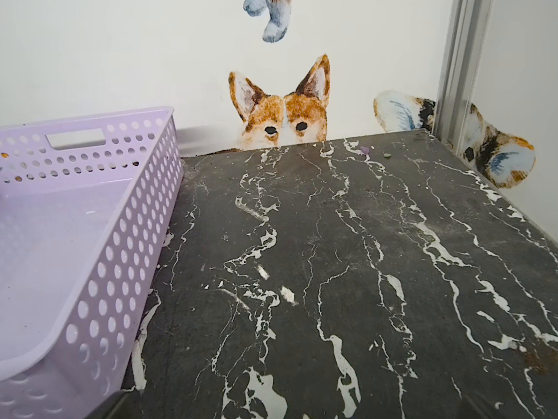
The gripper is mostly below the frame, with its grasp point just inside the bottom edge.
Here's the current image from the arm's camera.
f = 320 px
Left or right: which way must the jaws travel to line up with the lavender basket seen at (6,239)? left
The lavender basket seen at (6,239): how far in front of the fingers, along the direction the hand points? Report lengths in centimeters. 24.2 cm
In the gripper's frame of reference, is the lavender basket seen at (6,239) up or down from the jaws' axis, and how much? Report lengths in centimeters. 8.4 cm down
